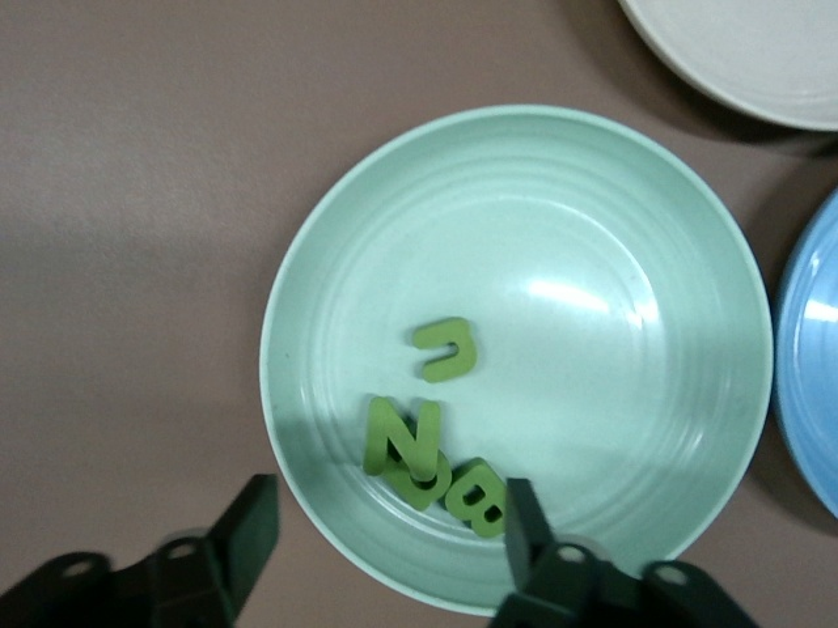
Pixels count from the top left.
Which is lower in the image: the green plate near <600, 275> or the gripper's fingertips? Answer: The gripper's fingertips are lower in the image.
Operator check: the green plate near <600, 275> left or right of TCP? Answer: Right for the green plate near <600, 275>.
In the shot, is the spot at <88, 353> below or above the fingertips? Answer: The spot at <88, 353> appears above the fingertips in the shot.
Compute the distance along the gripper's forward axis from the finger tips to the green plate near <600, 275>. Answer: That'd be 57 mm.
